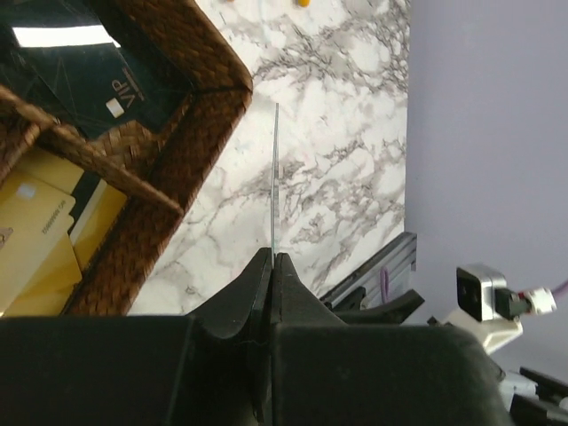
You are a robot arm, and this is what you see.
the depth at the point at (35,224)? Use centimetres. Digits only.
22.7
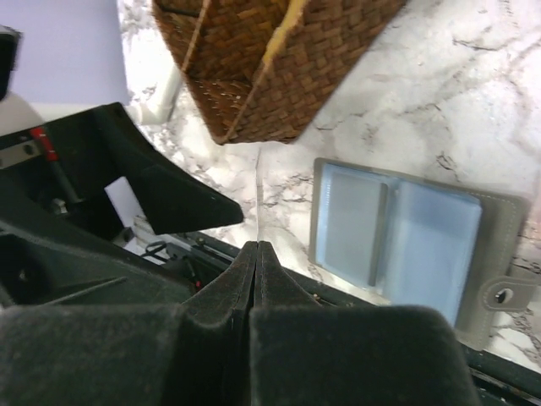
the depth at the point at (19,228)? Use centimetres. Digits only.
14.1
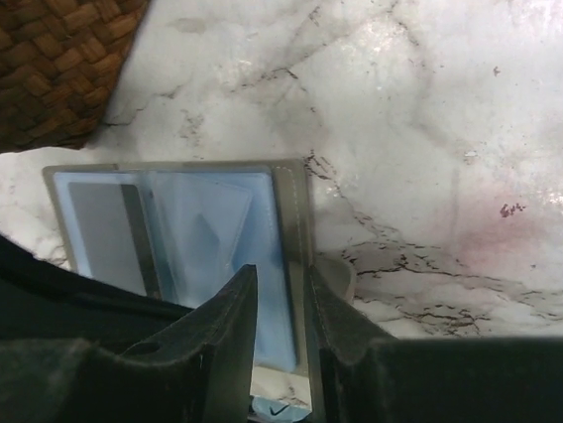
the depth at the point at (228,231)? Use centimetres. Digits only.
17.4
